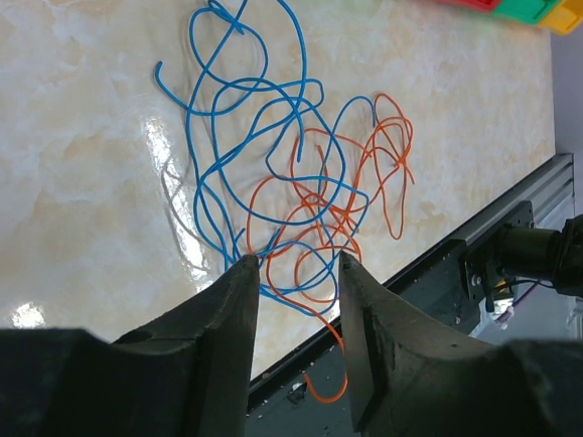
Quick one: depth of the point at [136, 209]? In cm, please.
21.4 cm
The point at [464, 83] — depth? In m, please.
0.427 m
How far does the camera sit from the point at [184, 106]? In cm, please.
22.5 cm
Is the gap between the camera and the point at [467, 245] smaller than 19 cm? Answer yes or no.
no
